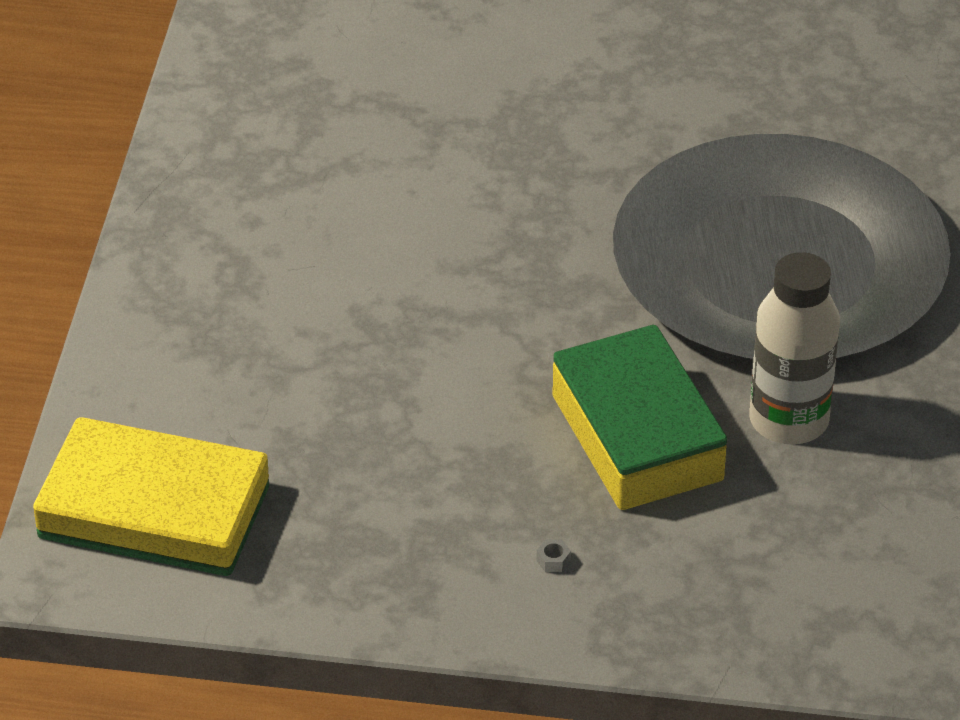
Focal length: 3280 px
How far away does the plate located at (767,210) sit from the point where this was shot?

Approximately 6.4 feet

So how far is the sponge located at (639,417) from the plate located at (767,210)?

Approximately 0.7 feet

what's the real distance the spot at pixel (257,451) to the bottle located at (795,352)

Approximately 1.0 feet

Let me know the depth of the sponge located at (639,417).

Approximately 5.9 feet

Can you tell how far the bottle located at (795,352) is from the camera?

Approximately 5.8 feet

the depth at the spot at pixel (211,316)?

Approximately 6.2 feet

How far from the spot at pixel (786,385) is the spot at pixel (706,694)?

Approximately 0.6 feet

I need the actual distance from the spot at pixel (249,462) to the spot at pixel (617,222), not the on-screen one.

Approximately 1.0 feet

